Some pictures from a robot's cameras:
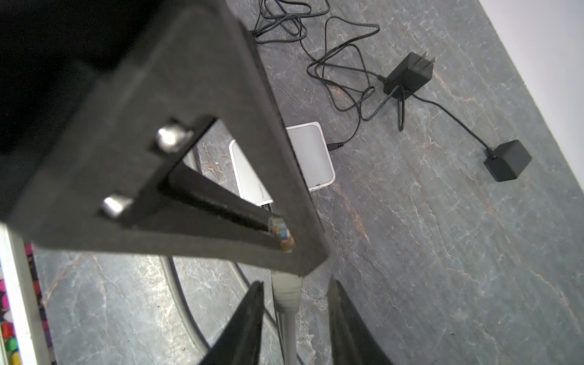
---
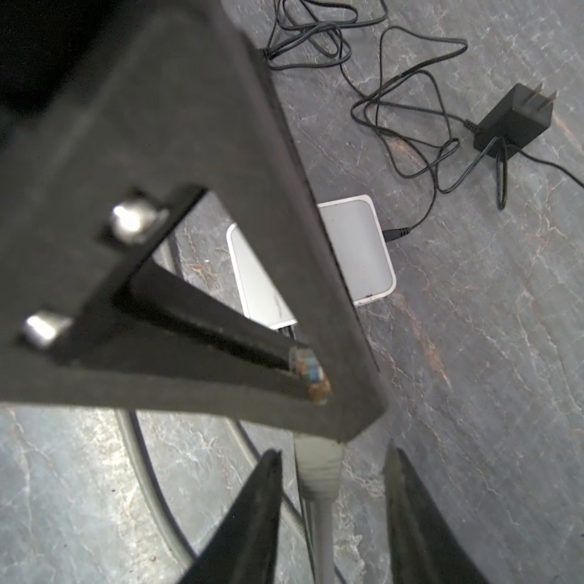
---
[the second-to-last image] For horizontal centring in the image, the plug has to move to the left.
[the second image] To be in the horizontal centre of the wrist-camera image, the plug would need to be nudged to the left.
